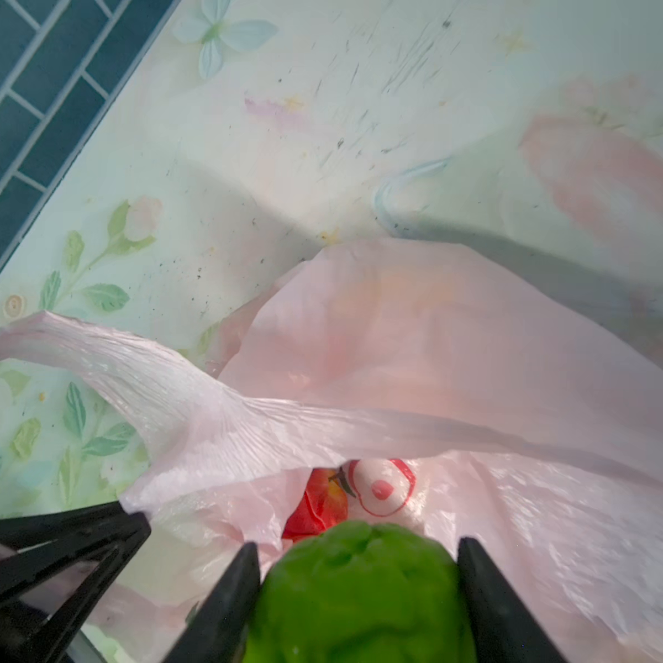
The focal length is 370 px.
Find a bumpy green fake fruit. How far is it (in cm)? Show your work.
Position in the image: (358, 597)
Edge pixels: (261, 592), (459, 592)
Size in the image = 459 - 261 = 198 px
Real size: about 4.0 cm
Depth = focal length * real size / size in the image = 370 * 4.0 / 198 = 7.5 cm
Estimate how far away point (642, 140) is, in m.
0.290
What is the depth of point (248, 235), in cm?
34.3
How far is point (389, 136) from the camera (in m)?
0.331
